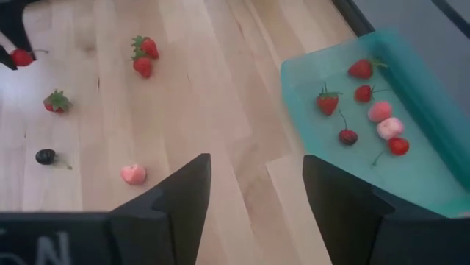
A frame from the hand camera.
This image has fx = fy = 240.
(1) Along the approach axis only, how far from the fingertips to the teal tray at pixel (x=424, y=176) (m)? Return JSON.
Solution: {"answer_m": 0.188}
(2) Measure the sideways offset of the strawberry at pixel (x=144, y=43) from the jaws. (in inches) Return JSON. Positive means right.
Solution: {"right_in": -7.0}
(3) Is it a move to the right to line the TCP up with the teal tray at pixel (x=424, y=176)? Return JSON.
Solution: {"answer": true}
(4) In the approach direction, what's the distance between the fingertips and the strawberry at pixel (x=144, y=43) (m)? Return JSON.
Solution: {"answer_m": 0.370}
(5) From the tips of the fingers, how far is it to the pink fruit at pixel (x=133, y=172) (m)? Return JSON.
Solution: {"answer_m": 0.281}
